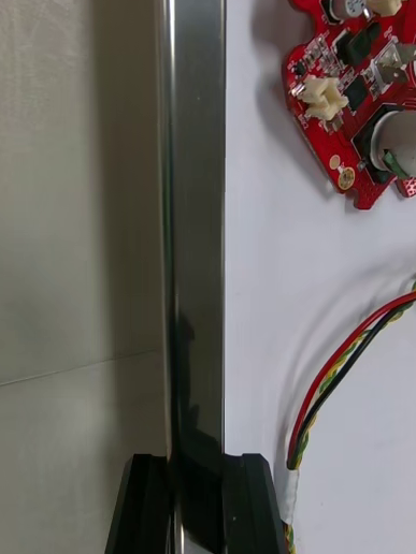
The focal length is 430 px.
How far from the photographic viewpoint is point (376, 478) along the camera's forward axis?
189 mm

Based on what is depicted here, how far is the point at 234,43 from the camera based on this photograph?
11.3cm

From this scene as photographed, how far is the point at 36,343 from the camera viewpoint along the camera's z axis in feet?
0.35

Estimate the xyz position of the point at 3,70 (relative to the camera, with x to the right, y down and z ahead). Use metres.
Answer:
(-0.044, -0.045, 0.088)

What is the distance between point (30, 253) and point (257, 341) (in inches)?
3.07

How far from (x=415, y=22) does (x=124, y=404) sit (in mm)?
143

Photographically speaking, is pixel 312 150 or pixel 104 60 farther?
pixel 312 150

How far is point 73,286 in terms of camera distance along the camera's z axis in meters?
0.11

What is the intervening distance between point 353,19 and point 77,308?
11.2 cm

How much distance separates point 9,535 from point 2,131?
10.9 centimetres

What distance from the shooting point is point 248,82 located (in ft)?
0.39

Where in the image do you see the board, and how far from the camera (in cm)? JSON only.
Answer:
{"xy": [378, 45], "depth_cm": 12.6}

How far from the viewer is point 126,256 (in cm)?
11.0

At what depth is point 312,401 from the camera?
6.33 inches

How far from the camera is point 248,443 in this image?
15.4cm

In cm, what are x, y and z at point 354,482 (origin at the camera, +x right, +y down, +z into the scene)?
(6.2, 8.7, 18.3)

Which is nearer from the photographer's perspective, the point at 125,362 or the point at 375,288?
the point at 125,362

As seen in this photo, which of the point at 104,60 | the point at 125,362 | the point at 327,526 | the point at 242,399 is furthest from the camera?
the point at 327,526
